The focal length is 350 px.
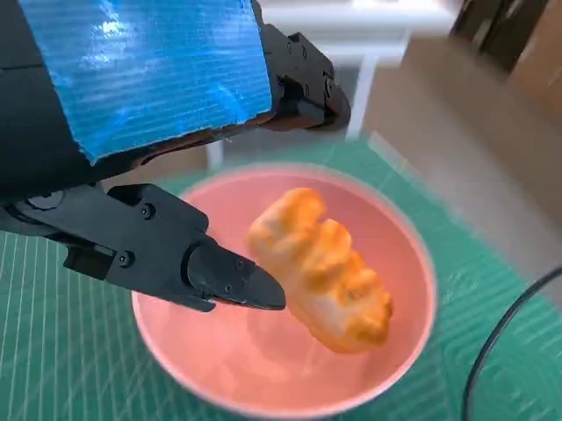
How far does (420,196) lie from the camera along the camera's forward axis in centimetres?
45.5

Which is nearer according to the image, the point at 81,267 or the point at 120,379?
the point at 81,267

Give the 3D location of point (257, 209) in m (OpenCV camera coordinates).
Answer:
(-0.020, -0.003, 0.310)

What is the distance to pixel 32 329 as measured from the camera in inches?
11.62

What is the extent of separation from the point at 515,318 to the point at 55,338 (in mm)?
419

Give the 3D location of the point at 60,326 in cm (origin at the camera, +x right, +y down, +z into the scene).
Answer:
(-19.3, 10.0, 29.9)

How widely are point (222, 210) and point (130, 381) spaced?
0.153 metres

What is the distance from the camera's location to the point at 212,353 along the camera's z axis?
23.9 cm

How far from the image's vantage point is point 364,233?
11.24 inches

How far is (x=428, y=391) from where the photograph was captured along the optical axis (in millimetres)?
273

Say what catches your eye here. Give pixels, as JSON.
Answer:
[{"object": "bread", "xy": [320, 281]}]

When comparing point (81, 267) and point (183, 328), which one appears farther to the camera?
point (183, 328)

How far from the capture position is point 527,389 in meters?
0.278

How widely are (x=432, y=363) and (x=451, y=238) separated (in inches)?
6.50

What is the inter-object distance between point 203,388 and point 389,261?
0.162 m

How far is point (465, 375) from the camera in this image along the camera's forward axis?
0.284 m

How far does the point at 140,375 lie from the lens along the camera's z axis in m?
0.272
